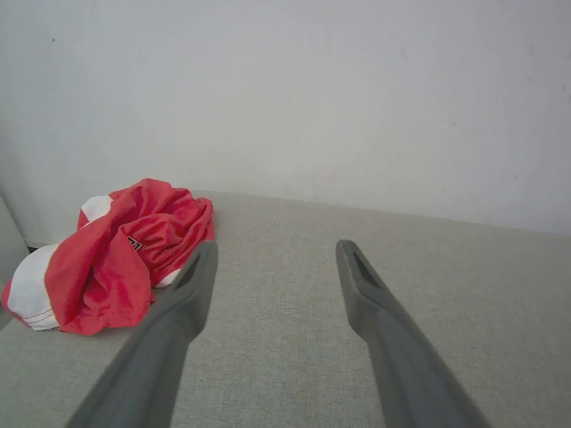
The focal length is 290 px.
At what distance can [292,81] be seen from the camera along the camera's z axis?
526mm

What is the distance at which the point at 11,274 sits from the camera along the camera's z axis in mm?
797

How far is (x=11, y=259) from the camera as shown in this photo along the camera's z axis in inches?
31.31

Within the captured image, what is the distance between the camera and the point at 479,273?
0.33m

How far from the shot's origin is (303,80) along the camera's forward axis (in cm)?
52.2

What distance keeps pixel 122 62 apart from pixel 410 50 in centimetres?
52.4

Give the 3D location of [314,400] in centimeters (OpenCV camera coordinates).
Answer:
(2.0, 13.3, 21.1)

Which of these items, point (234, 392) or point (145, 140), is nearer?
point (234, 392)

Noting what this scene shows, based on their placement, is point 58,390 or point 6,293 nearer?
point 58,390

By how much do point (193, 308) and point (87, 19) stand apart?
2.203ft

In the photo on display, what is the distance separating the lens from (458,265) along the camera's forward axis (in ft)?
1.13

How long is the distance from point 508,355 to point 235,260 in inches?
10.57

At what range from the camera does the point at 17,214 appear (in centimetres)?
80.9

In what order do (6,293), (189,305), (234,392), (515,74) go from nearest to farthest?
1. (189,305)
2. (234,392)
3. (6,293)
4. (515,74)

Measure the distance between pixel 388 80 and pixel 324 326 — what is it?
433mm

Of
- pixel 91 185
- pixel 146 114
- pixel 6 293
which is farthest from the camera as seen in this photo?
pixel 91 185

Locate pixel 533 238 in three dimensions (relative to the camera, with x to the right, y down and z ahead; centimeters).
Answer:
(36.8, 3.7, 42.6)

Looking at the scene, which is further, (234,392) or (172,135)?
(172,135)

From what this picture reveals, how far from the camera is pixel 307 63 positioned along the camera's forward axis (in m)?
0.51

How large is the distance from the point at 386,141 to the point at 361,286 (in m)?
0.53

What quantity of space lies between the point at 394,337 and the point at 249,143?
1.870ft

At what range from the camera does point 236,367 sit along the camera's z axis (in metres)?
0.23

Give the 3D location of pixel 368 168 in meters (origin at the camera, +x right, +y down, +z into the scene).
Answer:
(0.167, -0.091, 0.592)
